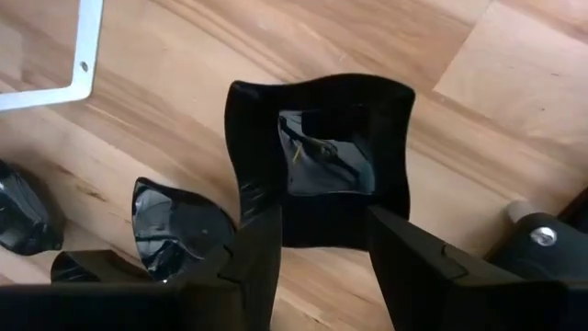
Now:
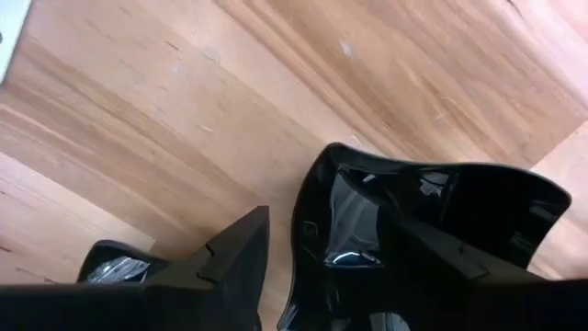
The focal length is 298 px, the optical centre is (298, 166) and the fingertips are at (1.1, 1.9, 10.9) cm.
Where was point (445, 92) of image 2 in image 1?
[337, 37]
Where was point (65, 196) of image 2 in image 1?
[126, 159]
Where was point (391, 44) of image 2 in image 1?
[292, 14]
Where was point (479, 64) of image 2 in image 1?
[360, 12]
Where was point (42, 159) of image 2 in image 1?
[114, 137]
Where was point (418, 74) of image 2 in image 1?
[316, 30]
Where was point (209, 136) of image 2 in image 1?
[195, 105]
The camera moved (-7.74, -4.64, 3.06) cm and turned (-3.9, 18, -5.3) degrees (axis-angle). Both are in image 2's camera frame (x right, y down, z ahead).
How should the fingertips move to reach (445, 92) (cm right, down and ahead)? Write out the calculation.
In image 1: (337, 37)
Lens distortion: small
With the camera's turn undone = (337, 37) rotated by (3.9, -18, 5.3) degrees = (256, 12)
Parallax in x = 256 - 445 = -189 px
Pixels from centre = 256 - 298 = -42 px
Depth = (focal length · move right - pixels from centre · move ahead) / parallax = (298 · (-7.74) - (-42) · 3.06) / (-189) = (-2306.52 - (-128.52)) / (-189) = -2178 / (-189) = 11.5 cm
Right of the camera = (x - centre x) · depth / focal length = (445 - 298) · 11.5 / 298 = 5.7 cm
Down from the camera = (y - centre y) · depth / focal length = (92 - 166) · 11.5 / 298 = -2.9 cm
Offset = (right, down, depth) - fingertips = (5.7, -2.9, 11.5) - (1.1, 1.9, 10.9) = (4.6, -4.8, 0.6) cm
Between the fingers? no
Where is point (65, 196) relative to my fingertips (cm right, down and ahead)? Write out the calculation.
In image 1: (126, 159)
Lens distortion: small
With the camera's turn undone = (126, 159) rotated by (3.9, -18, 5.3) degrees = (-32, 107)
Parallax in x = -32 - 65 = -97 px
Pixels from centre = -32 - 298 = -330 px
Depth = (focal length · move right - pixels from centre · move ahead) / parallax = (298 · (-7.74) - (-330) · 3.06) / (-97) = (-2306.52 - (-1009.8)) / (-97) = -1296.72 / (-97) = 13.4 cm
Right of the camera = (x - centre x) · depth / focal length = (65 - 298) · 13.4 / 298 = -10.5 cm
Down from the camera = (y - centre y) · depth / focal length = (196 - 166) · 13.4 / 298 = 1.3 cm
Offset = (right, down, depth) - fingertips = (-10.5, 1.3, 13.4) - (1.1, 1.9, 10.9) = (-11.6, -0.6, 2.5) cm
Between the fingers? no
